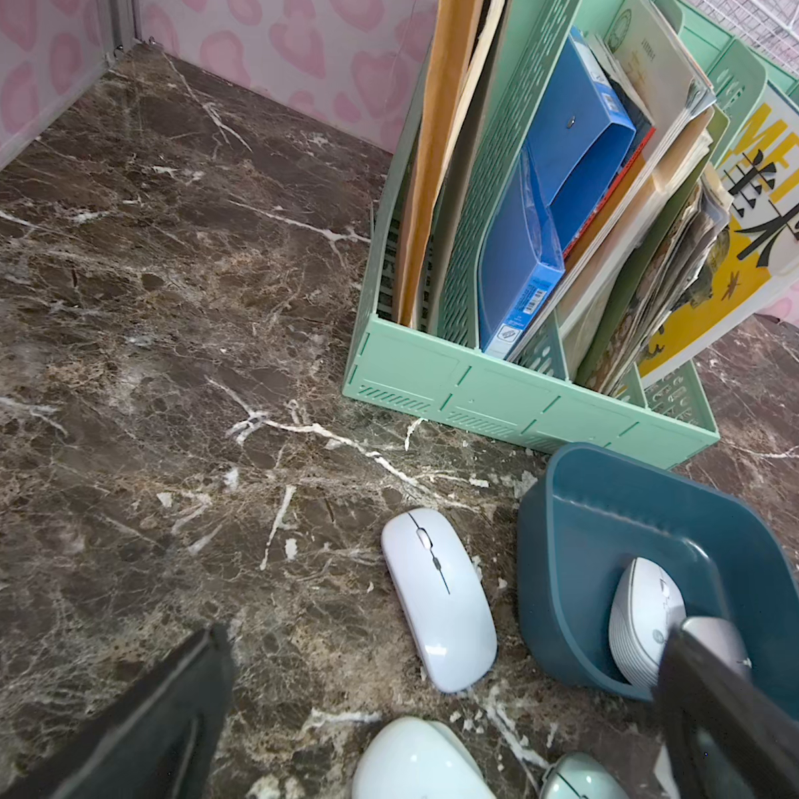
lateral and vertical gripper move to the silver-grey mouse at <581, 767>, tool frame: 3.6 inches to the right, 9.3 inches down.
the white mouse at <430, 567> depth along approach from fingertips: 6.2 inches.
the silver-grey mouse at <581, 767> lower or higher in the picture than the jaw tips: Lower.
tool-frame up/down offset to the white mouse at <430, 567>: 5.6 inches down.
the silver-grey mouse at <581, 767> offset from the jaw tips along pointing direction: 3.6 inches.
